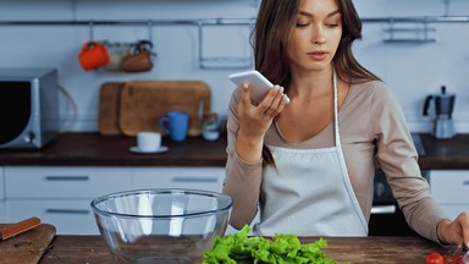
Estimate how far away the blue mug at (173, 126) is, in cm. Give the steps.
Endpoints: (175, 110), (175, 141)
Real size ≈ 13.6 cm
Apparent size = 141 − 110 = 31 px
Focal length ≈ 980 px
Depth = focal length × real size ÷ apparent size = 980 × 13.6 ÷ 31 = 429.9 cm
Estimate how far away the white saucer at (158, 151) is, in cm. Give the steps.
Endpoints: (128, 149), (168, 149)
Real size ≈ 16.5 cm
Apparent size = 168 − 128 = 40 px
Depth = focal length × real size ÷ apparent size = 980 × 16.5 ÷ 40 = 404.2 cm
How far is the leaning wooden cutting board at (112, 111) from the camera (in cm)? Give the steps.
Endpoints: (112, 81), (108, 135)
Real size ≈ 24.7 cm
Apparent size = √((112 − 108)² + (135 − 81)²) = 54 px
Depth = focal length × real size ÷ apparent size = 980 × 24.7 ÷ 54 = 448.3 cm
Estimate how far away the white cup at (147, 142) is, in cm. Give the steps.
Endpoints: (136, 142), (161, 142)
Real size ≈ 10.2 cm
Apparent size = 161 − 136 = 25 px
Depth = focal length × real size ÷ apparent size = 980 × 10.2 ÷ 25 = 399.8 cm
